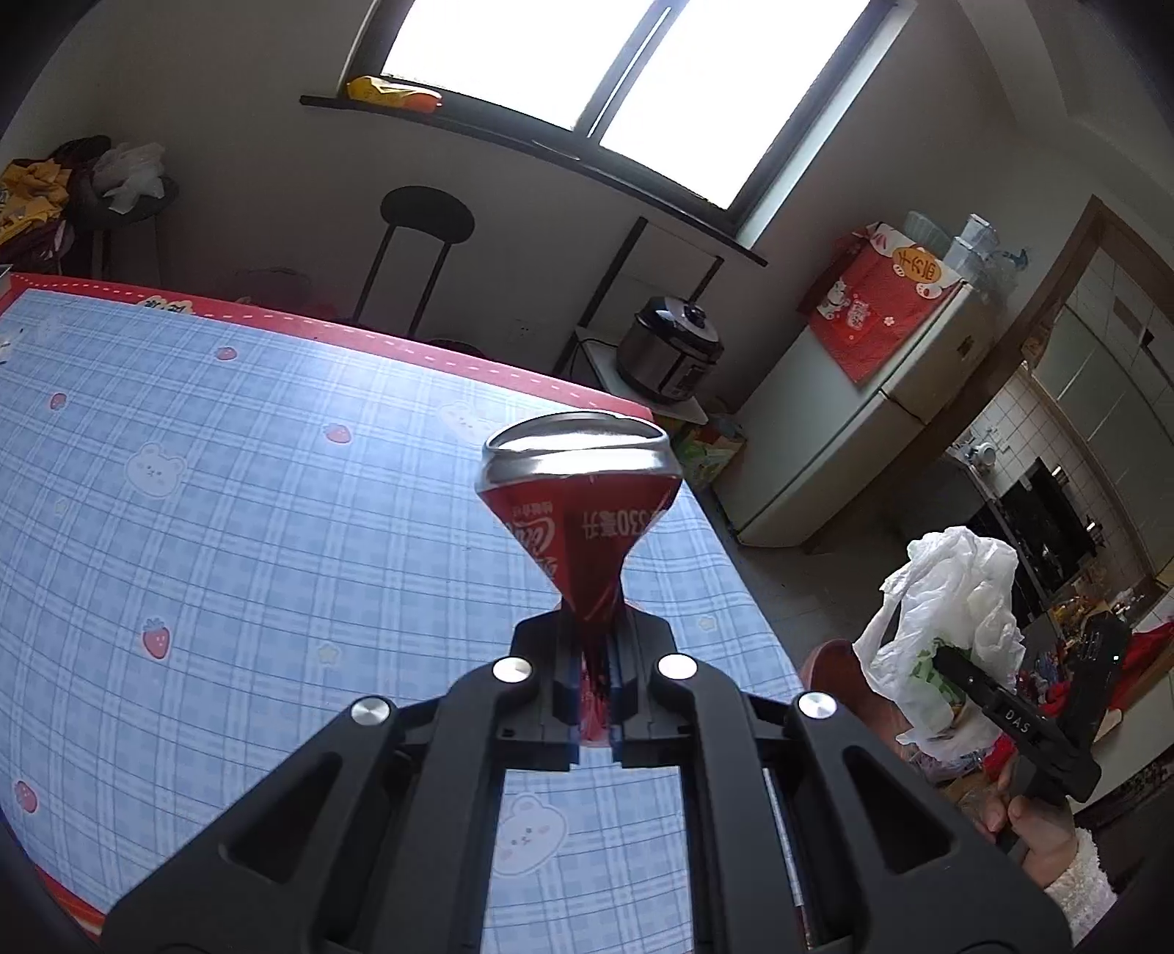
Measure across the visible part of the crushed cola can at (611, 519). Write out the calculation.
True span ≈ 3.5 cm
Edge pixels: (538, 564), (681, 477)
Apparent span = √((681 − 538)² + (564 − 477)²) = 167 px
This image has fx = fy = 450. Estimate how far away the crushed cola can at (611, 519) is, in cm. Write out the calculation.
Depth = focal length × true span / apparent span = 450 × 3.5 / 167 = 9.4 cm
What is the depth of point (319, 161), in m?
0.789
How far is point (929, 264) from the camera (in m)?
1.076
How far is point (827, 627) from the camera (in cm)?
170.6
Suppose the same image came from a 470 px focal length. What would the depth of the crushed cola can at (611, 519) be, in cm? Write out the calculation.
Depth = focal length × true span / apparent span = 470 × 3.5 / 167 = 9.9 cm
